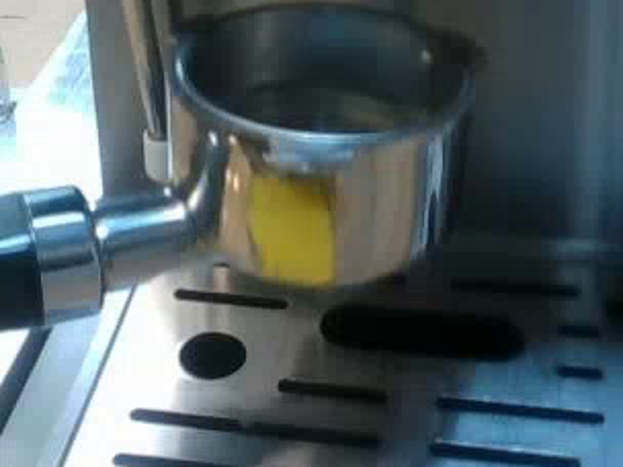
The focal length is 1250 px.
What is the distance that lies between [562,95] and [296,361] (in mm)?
103

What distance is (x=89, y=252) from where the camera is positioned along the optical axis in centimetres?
23.5

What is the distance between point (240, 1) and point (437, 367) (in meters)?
0.113

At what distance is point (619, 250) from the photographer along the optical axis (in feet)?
1.212

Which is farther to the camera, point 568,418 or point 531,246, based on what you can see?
point 531,246

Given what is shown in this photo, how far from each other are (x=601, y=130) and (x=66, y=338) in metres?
0.162

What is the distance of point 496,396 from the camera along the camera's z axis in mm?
329

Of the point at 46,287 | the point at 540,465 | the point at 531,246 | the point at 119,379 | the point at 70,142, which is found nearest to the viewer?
the point at 46,287

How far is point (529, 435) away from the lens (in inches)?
12.53

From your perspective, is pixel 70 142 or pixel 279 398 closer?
pixel 279 398

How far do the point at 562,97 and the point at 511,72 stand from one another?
0.016 metres

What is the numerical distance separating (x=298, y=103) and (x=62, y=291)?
8.3 cm

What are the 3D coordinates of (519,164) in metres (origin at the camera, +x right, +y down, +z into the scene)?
(0.059, -0.020, 0.359)

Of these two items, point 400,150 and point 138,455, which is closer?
point 400,150

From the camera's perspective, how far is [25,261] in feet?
0.751

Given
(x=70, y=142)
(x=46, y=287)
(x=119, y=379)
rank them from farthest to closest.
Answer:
(x=70, y=142)
(x=119, y=379)
(x=46, y=287)

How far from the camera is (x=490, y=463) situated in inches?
12.27

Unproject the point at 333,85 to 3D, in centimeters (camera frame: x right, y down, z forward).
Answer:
(0.5, -3.5, 29.4)

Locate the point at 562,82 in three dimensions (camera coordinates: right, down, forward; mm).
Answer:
(68, -41, 341)

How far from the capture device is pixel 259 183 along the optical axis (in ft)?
0.774

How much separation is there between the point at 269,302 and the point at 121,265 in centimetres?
12.4

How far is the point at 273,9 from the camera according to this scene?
0.290 metres

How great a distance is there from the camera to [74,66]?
482mm
